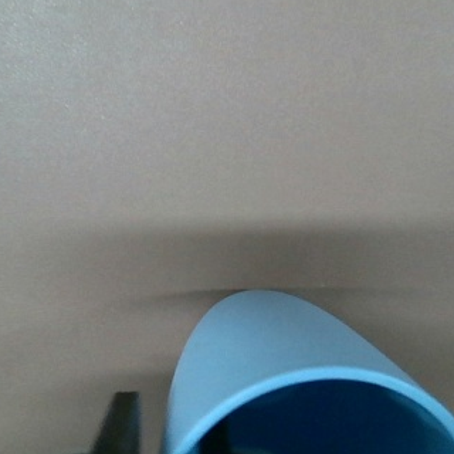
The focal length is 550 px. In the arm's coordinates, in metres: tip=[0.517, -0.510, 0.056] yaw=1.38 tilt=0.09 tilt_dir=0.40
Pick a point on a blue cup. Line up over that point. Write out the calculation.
Blue cup: at (305, 395)
Where the gripper would land: (167, 425)
Offset right in the image: about 0.055 m
Offset up in the image: about -0.019 m (as if seen from straight overhead; perspective puts the point's pixel above the landing spot)
Image right, in the arm's axes = (cos(yaw), sin(yaw)) = (cos(1.38), sin(1.38)) = (0.190, 0.982)
Image up, in the arm's axes = (-sin(yaw), cos(yaw)) = (-0.982, 0.190)
Move = offset right * image right + offset up * image up = 0.055 * (0.190, 0.982) + (-0.019) * (-0.982, 0.190) = (0.029, 0.050) m
New position = tip + move = (0.517, -0.510) + (0.029, 0.050) = (0.546, -0.460) m
Length of the move = sqrt(0.029^2 + 0.050^2) = 0.058 m
Lined up to begin with (within 0.02 m)? 0.058 >= 0.02, so no
